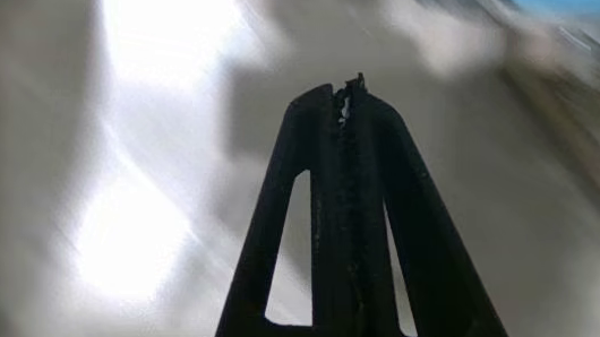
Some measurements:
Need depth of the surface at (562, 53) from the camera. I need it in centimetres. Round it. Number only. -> 38
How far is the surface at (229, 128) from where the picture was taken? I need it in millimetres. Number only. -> 390
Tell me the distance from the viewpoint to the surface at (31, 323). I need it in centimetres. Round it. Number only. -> 42
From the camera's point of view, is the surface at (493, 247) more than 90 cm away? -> No
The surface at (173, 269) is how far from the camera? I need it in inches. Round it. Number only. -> 16
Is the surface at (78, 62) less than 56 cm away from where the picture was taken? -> Yes
